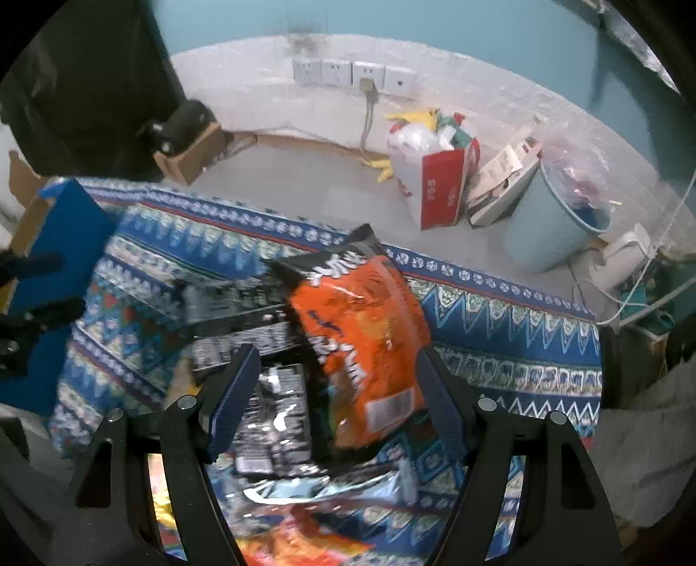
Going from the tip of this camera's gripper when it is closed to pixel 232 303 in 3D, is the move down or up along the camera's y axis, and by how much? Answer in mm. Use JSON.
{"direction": "up", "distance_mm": 20}

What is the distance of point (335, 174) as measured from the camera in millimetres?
780

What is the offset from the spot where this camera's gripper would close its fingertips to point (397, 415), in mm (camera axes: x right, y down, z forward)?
(36, 45, 18)

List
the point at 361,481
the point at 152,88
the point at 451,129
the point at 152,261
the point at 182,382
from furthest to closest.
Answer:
the point at 152,88, the point at 451,129, the point at 152,261, the point at 182,382, the point at 361,481

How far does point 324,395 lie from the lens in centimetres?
20.4

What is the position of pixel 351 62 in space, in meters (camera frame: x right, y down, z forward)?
(0.037, -0.556, 0.512)

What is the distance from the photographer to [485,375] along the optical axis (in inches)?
7.86

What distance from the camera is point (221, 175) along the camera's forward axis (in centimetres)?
82.0

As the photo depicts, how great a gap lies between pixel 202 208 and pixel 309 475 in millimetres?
279

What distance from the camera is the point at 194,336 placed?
0.576 ft

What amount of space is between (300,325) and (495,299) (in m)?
0.17

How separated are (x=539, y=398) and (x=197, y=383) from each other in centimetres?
29.4

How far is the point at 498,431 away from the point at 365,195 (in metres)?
0.75

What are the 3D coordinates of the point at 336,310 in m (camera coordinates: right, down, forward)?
(0.000, 0.017, 0.163)

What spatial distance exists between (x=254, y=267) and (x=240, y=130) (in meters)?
0.87

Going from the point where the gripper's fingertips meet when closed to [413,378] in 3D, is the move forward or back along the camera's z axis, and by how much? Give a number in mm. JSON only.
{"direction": "forward", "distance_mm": 23}

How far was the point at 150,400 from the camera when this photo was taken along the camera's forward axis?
8.05 inches

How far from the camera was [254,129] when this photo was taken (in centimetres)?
83.3

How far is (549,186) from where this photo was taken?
40.6cm

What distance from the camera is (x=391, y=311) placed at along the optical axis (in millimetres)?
155

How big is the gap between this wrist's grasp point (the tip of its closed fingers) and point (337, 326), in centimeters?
4.2

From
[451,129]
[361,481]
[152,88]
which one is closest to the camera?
[361,481]

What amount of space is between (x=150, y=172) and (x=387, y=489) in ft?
3.66

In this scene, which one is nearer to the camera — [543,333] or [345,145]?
[543,333]

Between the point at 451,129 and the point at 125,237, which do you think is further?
the point at 451,129

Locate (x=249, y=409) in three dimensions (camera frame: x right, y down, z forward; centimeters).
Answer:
(-6.7, 9.8, 18.2)

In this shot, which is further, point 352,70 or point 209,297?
point 352,70
